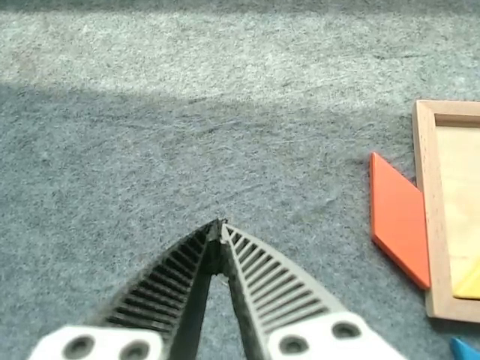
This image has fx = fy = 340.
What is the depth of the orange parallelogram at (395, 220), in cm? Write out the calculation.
True size ≈ 2.6 cm
Edges: (371, 223), (424, 218)
Size in the image = sqrt((424 - 371)^2 + (223 - 218)^2) = 53 px
Distance = focal length * true size / size in the image = 340 * 2.6 / 53 = 16.7 cm
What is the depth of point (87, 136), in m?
0.223
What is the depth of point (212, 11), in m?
0.257
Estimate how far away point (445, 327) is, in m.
0.160
